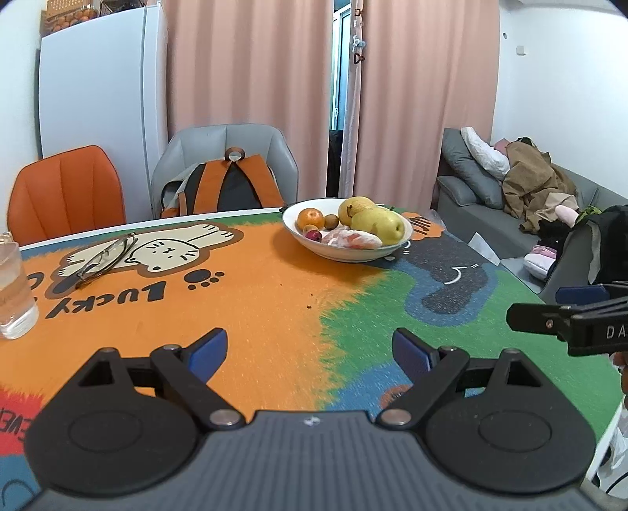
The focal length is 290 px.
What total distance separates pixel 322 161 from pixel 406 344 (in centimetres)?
167.0

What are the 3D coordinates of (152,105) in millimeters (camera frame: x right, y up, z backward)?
(-591, 587, -860)

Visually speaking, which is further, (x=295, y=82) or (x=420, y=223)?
(x=295, y=82)

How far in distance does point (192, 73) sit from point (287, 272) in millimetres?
1405

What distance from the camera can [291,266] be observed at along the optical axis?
1.302ft

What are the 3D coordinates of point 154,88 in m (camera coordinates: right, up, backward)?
(-0.584, 0.649, -0.830)

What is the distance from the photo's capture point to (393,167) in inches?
72.41

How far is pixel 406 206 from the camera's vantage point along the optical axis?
6.704 ft

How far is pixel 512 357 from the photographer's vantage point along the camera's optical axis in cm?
7.7

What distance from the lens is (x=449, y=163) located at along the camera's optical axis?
196.5cm

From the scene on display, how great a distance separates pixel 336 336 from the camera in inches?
11.20

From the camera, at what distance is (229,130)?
90.6cm

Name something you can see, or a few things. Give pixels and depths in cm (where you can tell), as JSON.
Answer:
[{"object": "clear glass", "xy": [14, 291]}, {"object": "kiwi", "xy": [331, 221], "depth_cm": 48.4}, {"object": "backpack", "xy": [221, 184], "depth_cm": 78.2}, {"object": "sofa", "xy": [476, 220], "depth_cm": 169.6}, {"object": "white bowl", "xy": [345, 253], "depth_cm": 37.5}, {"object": "orange chair", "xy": [66, 194], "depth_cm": 75.8}]

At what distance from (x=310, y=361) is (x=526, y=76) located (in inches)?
114.09

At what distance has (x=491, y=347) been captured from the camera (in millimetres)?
266

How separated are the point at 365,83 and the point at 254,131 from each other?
0.99 meters

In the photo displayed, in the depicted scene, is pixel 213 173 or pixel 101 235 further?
pixel 213 173

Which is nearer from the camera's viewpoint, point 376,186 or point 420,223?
point 420,223
